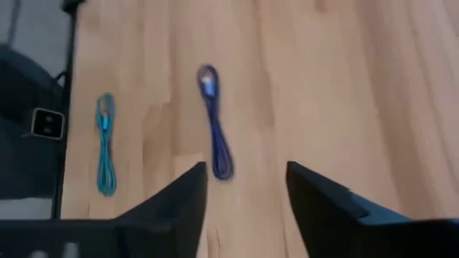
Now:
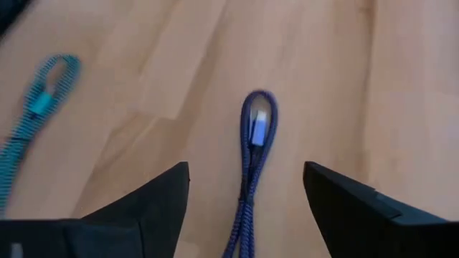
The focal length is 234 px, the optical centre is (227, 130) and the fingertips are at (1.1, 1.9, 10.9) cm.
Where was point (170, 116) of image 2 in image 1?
[167, 100]
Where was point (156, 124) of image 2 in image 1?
[162, 109]
